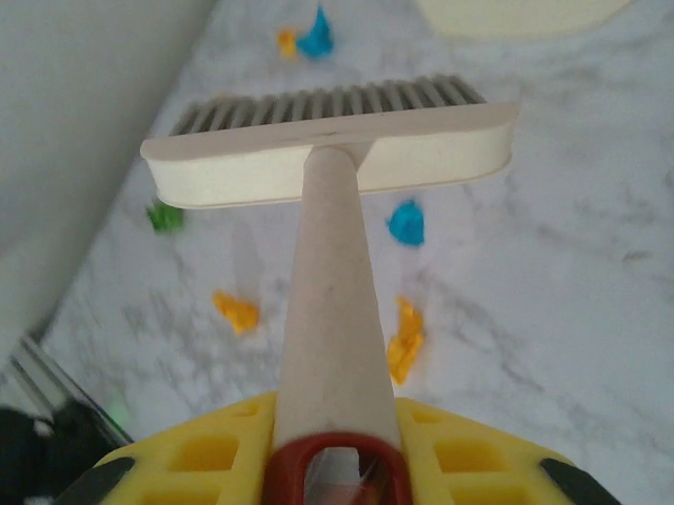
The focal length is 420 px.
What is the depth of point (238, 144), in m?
0.161
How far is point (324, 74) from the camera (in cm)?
50.1
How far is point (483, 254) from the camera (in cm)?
32.0
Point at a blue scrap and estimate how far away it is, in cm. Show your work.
Pixel: (405, 223)
Endpoints: (395, 210), (424, 239)
Size in pixels = √((424 - 395)² + (239 - 210)²) = 41 px
Real size ≈ 3.5 cm
Depth = focal length · real size / size in pixels = 420 · 3.5 / 41 = 35.9 cm
